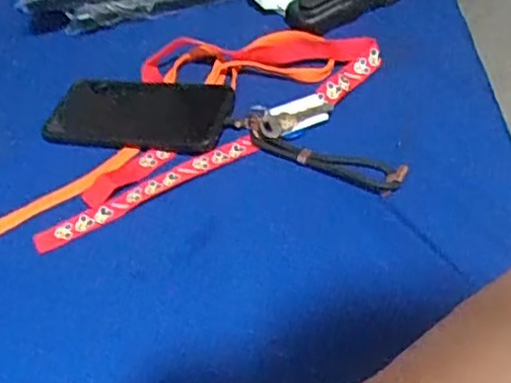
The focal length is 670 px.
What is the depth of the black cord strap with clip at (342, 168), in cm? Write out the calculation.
Opposite edges: (234, 118), (403, 182)
Actual size ≈ 15.3 cm
Size in pixels = sqrt((403 - 234)^2 + (182 - 118)^2) = 181 px
Depth = focal length * actual size / size in pixels = 670 * 15.3 / 181 = 56.6 cm
